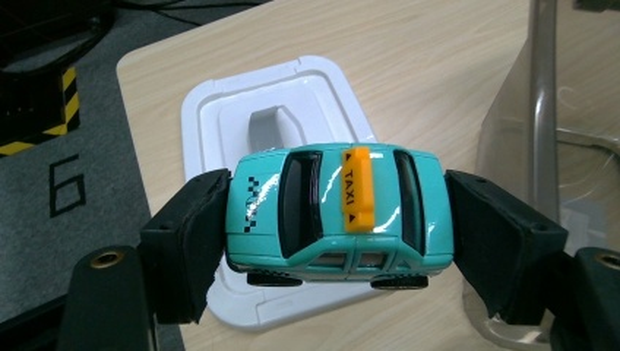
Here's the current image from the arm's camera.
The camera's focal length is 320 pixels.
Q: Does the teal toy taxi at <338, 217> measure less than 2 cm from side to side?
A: no
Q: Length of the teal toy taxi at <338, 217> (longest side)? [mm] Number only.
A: 62
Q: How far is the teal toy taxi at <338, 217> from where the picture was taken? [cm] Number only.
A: 8.0
